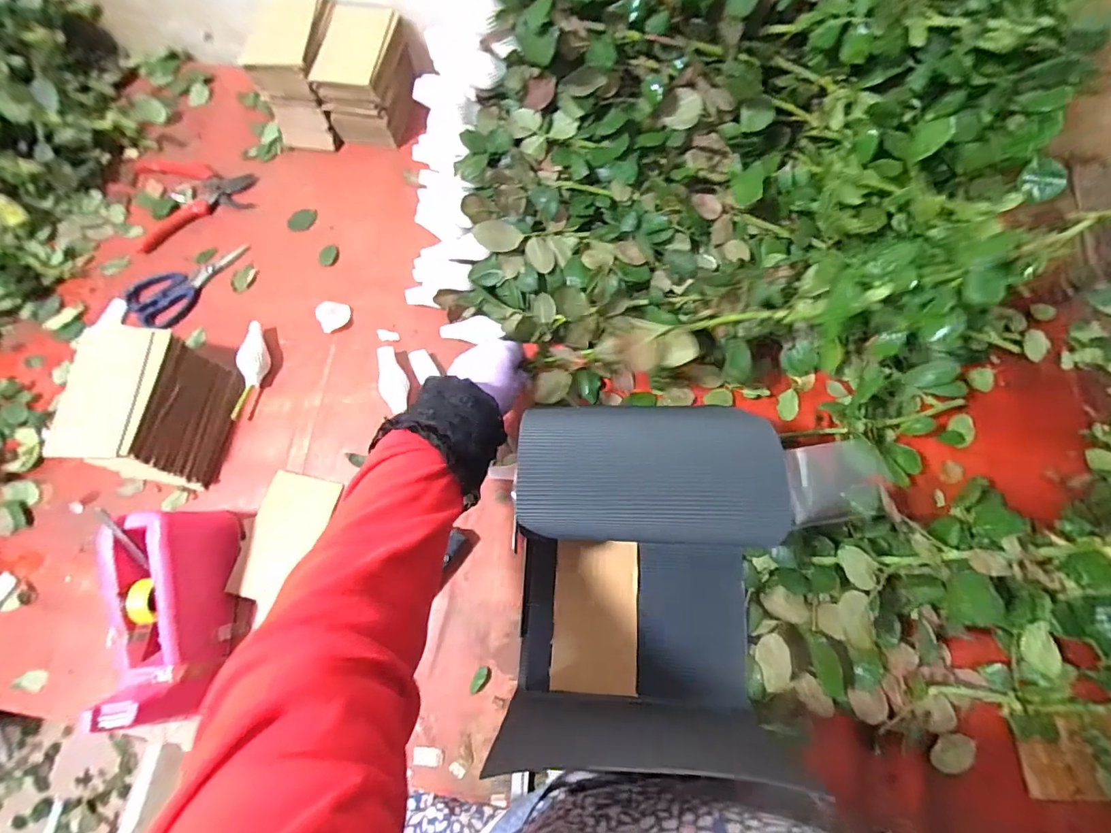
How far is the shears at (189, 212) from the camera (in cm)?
69.8
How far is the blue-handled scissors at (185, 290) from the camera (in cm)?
65.4
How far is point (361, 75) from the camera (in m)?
0.632
